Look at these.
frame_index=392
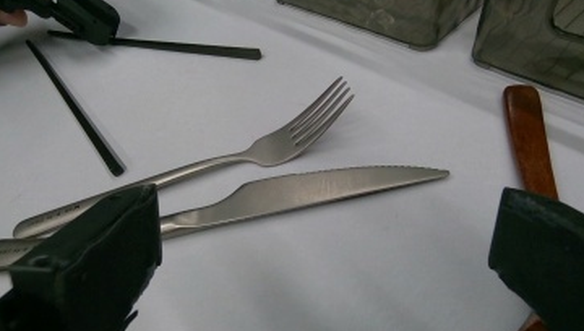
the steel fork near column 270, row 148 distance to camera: 7.5 in
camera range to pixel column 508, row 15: 7.0 in
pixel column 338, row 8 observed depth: 9.9 in
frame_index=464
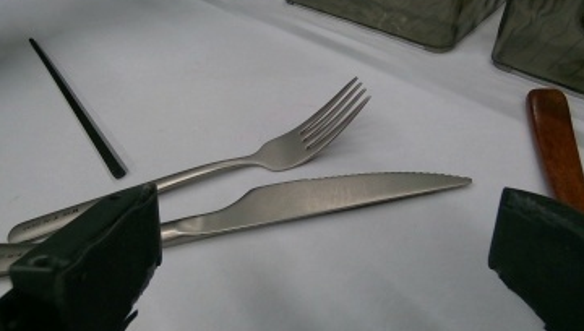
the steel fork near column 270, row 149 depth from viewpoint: 7.2 in
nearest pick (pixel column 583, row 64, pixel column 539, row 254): Pixel column 539, row 254
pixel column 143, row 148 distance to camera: 8.2 in
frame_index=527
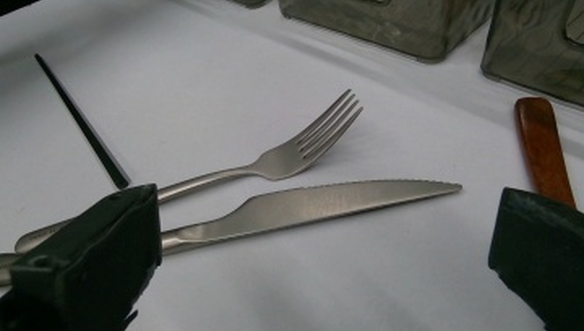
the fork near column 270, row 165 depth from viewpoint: 7.4 in
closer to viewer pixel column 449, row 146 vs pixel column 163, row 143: Pixel column 449, row 146
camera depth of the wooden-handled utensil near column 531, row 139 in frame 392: 6.3 in
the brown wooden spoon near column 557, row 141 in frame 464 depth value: 6.0 in
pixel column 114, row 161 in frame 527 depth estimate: 8.6 in
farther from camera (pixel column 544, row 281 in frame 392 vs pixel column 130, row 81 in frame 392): Pixel column 130, row 81 in frame 392
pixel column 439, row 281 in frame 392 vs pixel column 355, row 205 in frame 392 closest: Pixel column 439, row 281 in frame 392
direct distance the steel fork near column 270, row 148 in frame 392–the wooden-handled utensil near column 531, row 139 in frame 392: 4.9 in
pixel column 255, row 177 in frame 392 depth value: 7.2 in
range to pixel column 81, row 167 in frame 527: 8.7 in
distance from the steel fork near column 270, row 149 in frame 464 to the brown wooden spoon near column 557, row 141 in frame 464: 5.1 in
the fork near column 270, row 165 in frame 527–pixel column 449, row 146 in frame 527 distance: 3.6 in
